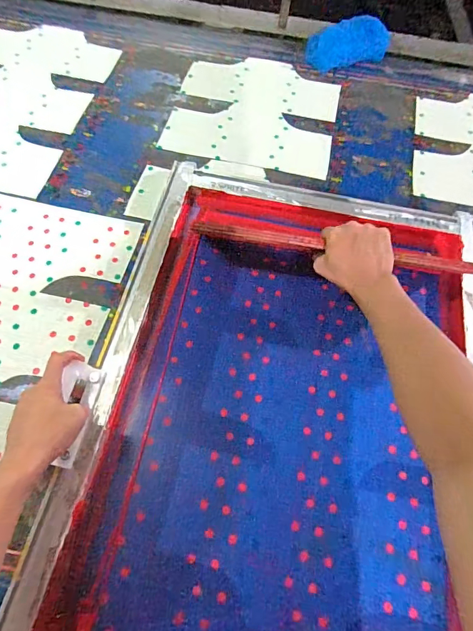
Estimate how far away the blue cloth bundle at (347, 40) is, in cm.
86.6
